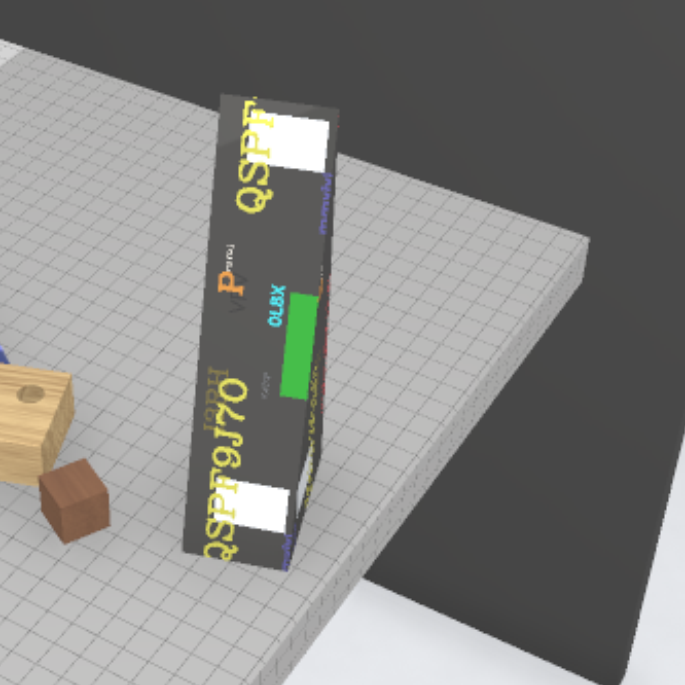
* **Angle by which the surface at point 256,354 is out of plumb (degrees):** 21 degrees
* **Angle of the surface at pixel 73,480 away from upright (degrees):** 90 degrees
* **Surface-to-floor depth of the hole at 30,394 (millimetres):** 6 mm
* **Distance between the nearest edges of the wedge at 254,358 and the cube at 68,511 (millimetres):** 31 mm
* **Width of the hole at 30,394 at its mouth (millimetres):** 11 mm
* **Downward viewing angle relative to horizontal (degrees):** 41 degrees
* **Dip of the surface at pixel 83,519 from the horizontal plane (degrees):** 90 degrees
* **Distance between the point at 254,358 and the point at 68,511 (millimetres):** 95 mm
